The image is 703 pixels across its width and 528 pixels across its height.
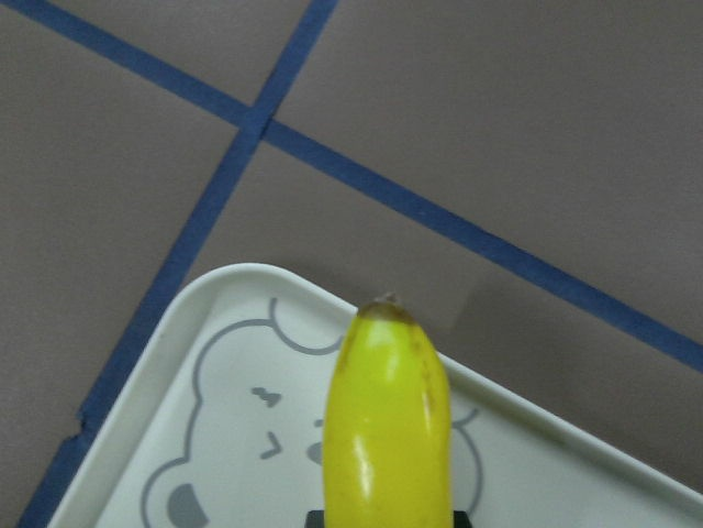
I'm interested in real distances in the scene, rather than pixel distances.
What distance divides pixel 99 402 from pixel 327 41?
0.570 ft

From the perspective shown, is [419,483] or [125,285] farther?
[125,285]

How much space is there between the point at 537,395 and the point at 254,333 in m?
0.114

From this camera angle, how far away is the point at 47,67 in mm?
213

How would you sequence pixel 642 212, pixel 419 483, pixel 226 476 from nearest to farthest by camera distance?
pixel 419 483
pixel 226 476
pixel 642 212

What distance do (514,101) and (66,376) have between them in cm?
21.3

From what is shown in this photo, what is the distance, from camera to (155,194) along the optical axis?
0.208 m

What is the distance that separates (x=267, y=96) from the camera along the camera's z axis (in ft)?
0.702

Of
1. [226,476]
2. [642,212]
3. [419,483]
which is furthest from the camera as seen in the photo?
[642,212]

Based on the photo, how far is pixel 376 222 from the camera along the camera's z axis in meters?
0.209

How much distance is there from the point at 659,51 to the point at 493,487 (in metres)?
0.198

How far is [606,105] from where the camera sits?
0.217m

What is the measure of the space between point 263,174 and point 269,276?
0.145 feet

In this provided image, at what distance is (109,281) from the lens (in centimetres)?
20.3

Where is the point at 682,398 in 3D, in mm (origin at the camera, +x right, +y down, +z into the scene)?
(133, 53, 204)

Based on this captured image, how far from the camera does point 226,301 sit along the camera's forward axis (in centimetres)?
19.9

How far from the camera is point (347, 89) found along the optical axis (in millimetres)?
217

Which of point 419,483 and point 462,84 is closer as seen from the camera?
point 419,483

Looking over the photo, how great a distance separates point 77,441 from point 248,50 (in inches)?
6.73

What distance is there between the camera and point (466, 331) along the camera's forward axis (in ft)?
0.669

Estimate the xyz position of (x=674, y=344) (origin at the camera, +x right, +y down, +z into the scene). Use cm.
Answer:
(13.1, 3.2, 20.7)

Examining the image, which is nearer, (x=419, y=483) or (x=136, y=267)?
(x=419, y=483)

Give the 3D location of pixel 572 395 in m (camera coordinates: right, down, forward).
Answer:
(0.087, 0.051, 0.202)
